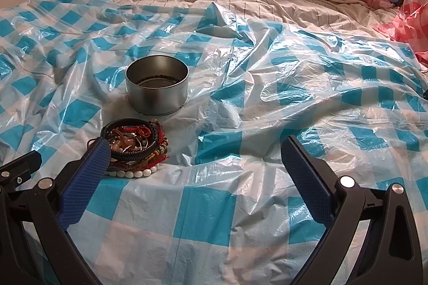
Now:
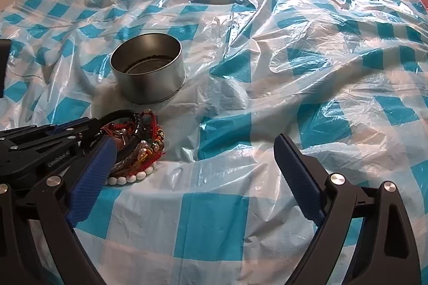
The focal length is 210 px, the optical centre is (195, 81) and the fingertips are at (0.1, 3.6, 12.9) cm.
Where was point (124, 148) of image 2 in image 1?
[133, 148]
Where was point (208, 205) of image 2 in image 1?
[204, 197]
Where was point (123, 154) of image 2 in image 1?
[133, 153]
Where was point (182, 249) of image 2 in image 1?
[180, 231]
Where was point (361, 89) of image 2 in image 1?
[338, 120]
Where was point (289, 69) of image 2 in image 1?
[277, 99]
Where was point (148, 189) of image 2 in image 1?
[153, 182]
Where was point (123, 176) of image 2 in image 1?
[131, 171]
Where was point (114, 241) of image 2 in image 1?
[119, 222]
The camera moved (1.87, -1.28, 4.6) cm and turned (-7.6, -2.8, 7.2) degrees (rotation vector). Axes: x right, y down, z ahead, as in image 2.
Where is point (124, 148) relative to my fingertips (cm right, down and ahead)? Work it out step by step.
Match in image 1: (133, 148)
Lens distortion: too large to triangulate
Depth by eye ≈ 18.4 cm
Right of the camera ≈ -6.8 cm
Down from the camera ≈ 6.4 cm
From the fingertips = (right, down, depth) - fingertips = (-6.8, 6.4, 18.4) - (0.1, 3.6, 12.9) = (-6.9, 2.8, 5.5) cm
Between the fingers? no
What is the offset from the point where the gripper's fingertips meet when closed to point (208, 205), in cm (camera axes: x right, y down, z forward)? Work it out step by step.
Match in image 1: (204, 197)
Lens distortion: noticeable, but triangulation still works here
With the camera's turn undone = (204, 197) rotated by (7.6, 2.8, -7.2) degrees = (225, 161)
Disparity in y = 161 - 205 = -44 px
Pixels from centre = 161 - 81 = 80 px
Depth = (focal length * move down - pixels from centre * move ahead) / disparity = (210 * (-1.28) - 80 * 4.6) / (-44) = (-268.8 - 368) / (-44) = -636.8 / (-44) = 14.5 cm
Right of the camera ≈ 1.0 cm
Down from the camera ≈ 9.8 cm
From the fingertips = (right, down, depth) - fingertips = (1.0, 9.8, 14.5) - (0.1, 3.6, 12.9) = (0.9, 6.2, 1.6) cm
Between the fingers? no
